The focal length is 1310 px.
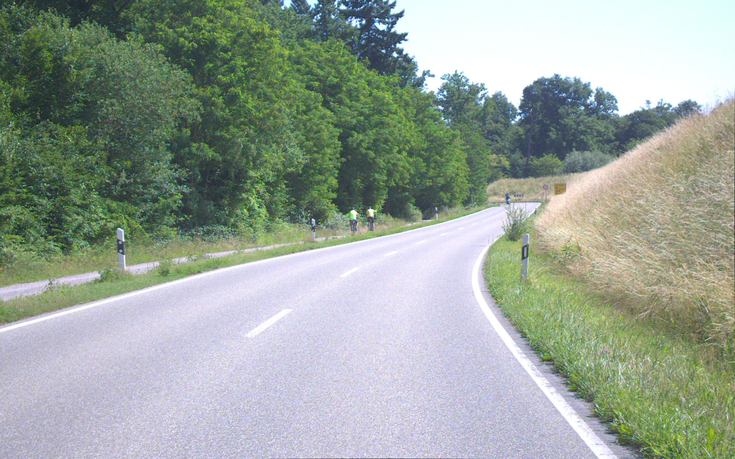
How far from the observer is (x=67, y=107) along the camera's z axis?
46559mm

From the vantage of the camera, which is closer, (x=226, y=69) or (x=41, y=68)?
(x=41, y=68)

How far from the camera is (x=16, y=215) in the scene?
40843 mm

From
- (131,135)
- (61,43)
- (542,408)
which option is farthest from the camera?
(131,135)

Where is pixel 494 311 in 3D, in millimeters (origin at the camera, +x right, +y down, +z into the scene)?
(1907, 1260, 19281)

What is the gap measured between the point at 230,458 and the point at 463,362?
539 cm

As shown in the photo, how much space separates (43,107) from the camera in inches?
1818

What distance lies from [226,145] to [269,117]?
16.8ft

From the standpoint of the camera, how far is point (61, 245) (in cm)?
4168

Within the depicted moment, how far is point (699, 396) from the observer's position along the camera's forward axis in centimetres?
984

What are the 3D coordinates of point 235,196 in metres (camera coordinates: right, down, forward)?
(-5.94, -1.29, 60.11)

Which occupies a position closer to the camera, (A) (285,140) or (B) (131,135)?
(B) (131,135)

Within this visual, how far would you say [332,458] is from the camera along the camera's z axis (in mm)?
7995

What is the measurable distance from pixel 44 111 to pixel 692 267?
33989 mm

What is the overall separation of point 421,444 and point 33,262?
28707 mm

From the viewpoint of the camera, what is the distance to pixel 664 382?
1028 cm

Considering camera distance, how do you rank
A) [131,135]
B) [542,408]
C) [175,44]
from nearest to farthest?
[542,408], [131,135], [175,44]

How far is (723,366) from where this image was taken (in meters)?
12.0

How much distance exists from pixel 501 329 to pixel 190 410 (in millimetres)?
7300

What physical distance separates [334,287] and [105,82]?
28022 mm

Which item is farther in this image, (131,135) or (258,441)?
(131,135)

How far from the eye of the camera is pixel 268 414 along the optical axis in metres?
9.69

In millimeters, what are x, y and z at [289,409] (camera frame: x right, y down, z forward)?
(-572, 1390, 9941)
